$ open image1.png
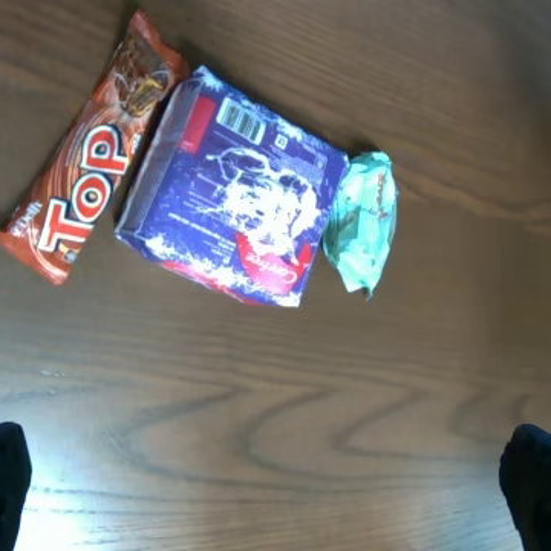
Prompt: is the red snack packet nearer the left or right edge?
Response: Left

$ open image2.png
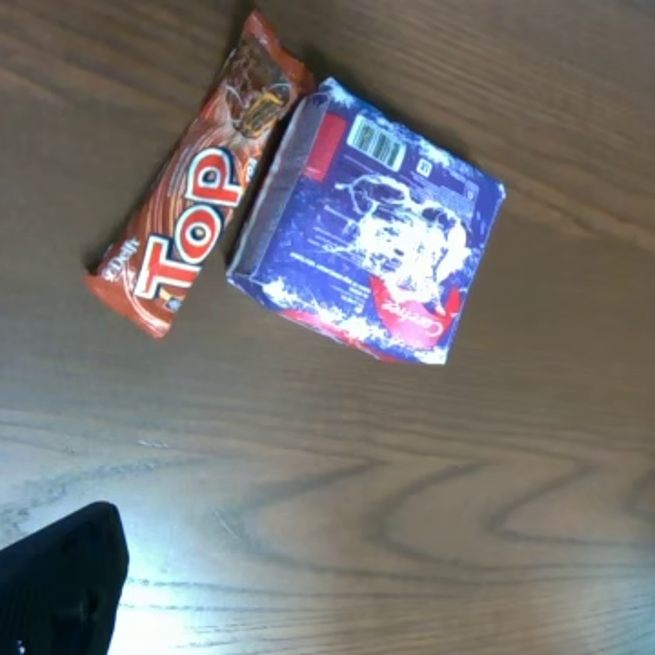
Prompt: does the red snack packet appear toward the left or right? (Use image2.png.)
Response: Left

